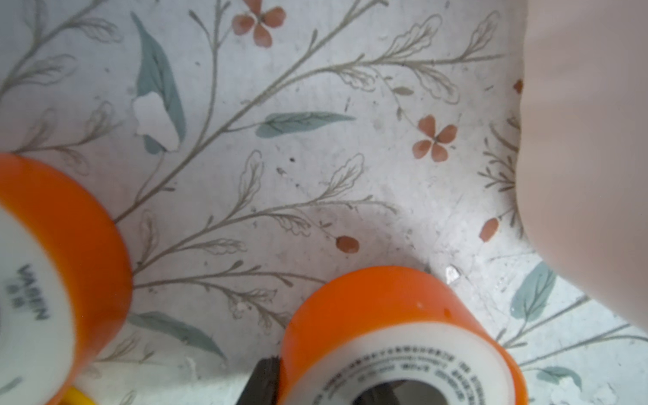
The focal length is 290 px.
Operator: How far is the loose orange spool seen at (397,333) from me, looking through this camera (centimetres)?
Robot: 6.8 cm
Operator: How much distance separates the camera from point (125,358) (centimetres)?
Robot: 9.8 cm
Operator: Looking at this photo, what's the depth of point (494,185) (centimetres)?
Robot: 9.6 cm
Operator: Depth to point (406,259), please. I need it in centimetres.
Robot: 9.9 cm
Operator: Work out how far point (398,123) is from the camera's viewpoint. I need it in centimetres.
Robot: 9.1 cm
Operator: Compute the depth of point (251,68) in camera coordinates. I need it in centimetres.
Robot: 8.6 cm
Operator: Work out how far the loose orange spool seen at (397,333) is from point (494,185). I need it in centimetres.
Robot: 5.9 cm
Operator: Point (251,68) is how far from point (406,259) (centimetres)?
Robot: 7.5 cm
